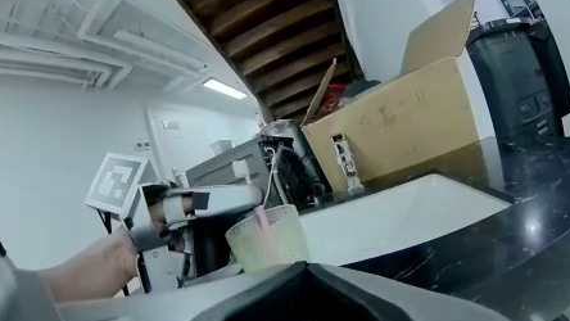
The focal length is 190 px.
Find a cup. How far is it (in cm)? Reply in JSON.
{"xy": [270, 244], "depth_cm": 15.8}
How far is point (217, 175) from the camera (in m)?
0.943
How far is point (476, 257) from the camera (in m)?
0.139
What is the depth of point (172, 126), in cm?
238.1
